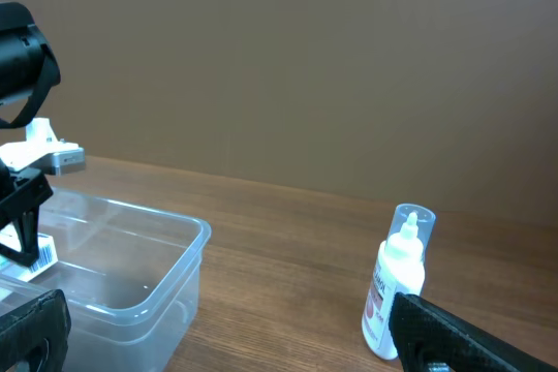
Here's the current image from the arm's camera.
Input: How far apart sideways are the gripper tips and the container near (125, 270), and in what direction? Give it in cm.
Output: left 12.8
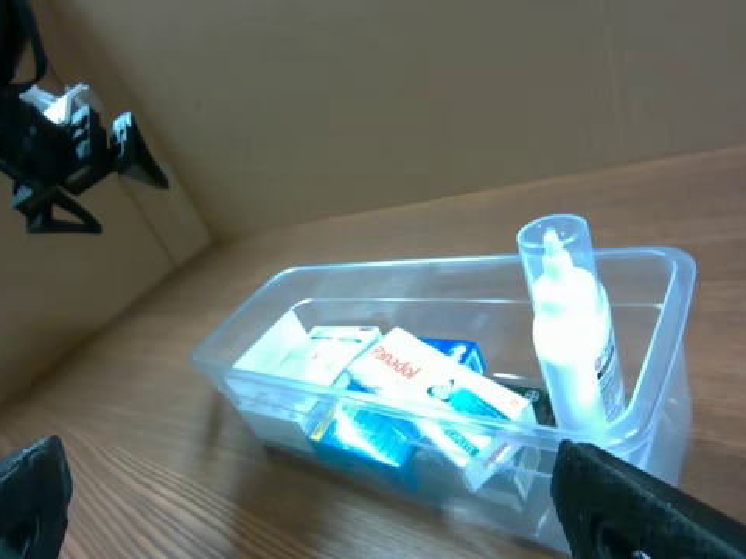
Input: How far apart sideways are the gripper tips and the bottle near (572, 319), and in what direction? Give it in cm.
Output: right 11.0
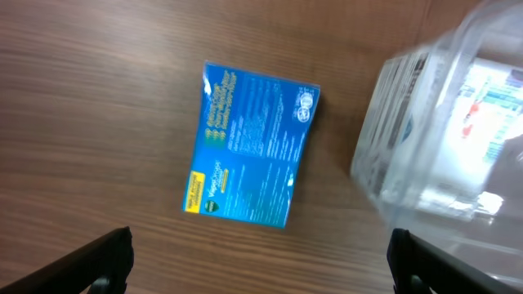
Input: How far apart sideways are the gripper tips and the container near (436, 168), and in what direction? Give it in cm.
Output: right 12.4
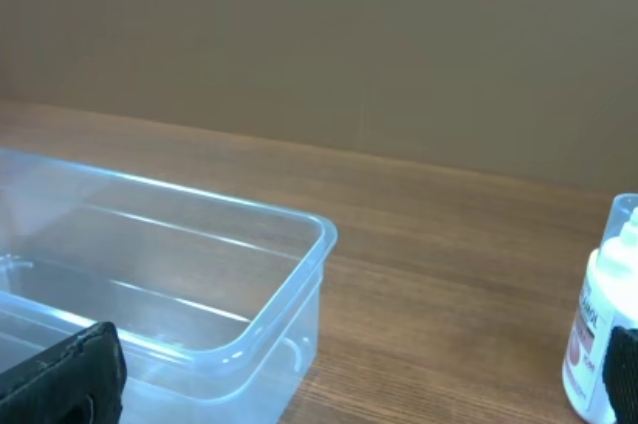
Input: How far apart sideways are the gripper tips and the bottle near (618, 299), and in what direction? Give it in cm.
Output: right 12.7
